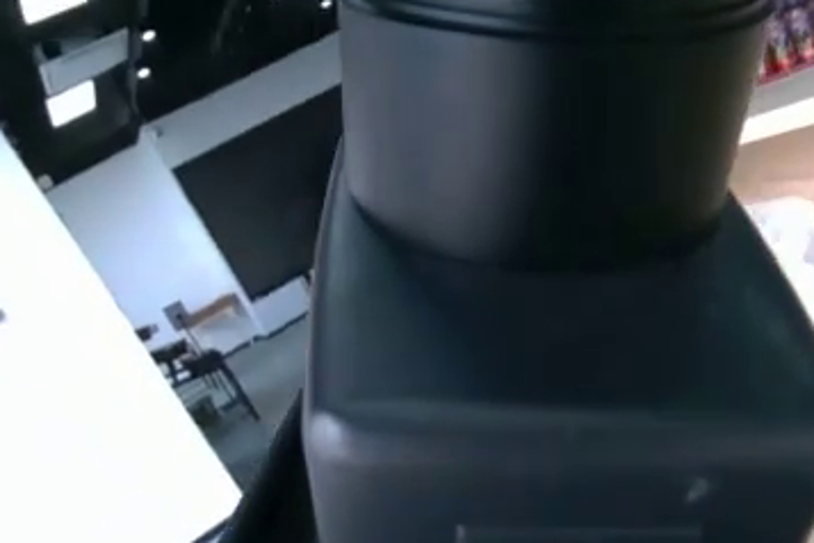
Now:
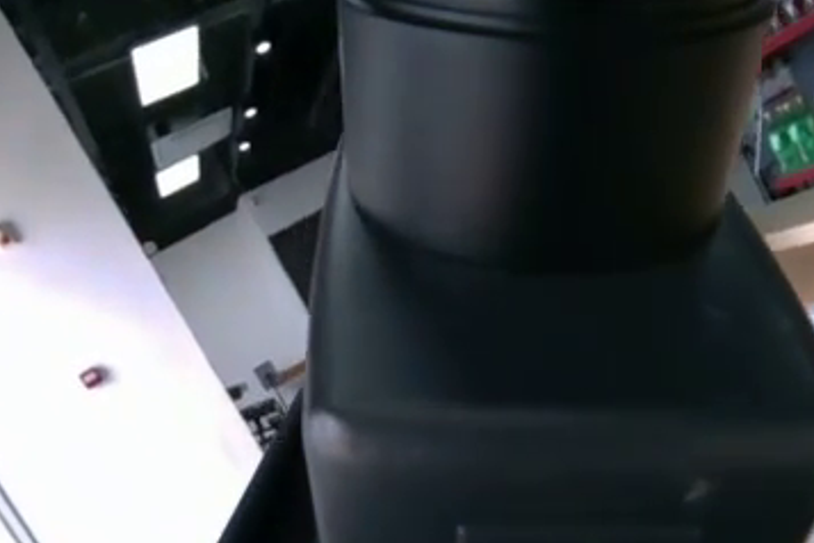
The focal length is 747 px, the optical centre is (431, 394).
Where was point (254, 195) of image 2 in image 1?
[156, 125]
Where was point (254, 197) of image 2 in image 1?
[156, 128]
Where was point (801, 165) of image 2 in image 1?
hidden
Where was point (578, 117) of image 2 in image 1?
on the gripper
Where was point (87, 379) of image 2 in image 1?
out of view
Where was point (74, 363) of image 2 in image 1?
out of view
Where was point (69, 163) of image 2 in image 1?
out of view
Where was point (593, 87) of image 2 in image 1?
on the gripper
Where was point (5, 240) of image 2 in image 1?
out of view
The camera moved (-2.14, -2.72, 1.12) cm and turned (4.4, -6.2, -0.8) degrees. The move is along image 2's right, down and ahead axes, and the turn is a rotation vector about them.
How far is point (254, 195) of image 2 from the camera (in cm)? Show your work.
Match in image 1: (156, 125)
Lens distortion: small
Corrected for the turn = (156, 125) rotated by (-4.4, 6.2, 0.8) degrees = (253, 193)
Disparity in y = 193 - 195 = -2 px, too small to triangulate
Depth ≈ 502.6 cm
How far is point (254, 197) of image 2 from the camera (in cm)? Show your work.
Match in image 1: (156, 128)
Lens distortion: small
Corrected for the turn = (156, 128) rotated by (-4.4, 6.2, 0.8) degrees = (253, 195)
Disparity in y = 195 - 197 = -2 px, too small to triangulate
Depth ≈ 502.4 cm
